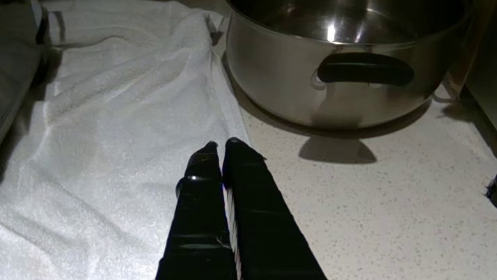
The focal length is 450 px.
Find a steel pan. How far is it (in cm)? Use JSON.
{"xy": [346, 28], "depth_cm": 58.1}
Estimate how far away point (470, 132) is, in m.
0.48
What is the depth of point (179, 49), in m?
0.59
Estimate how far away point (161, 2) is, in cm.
67.3
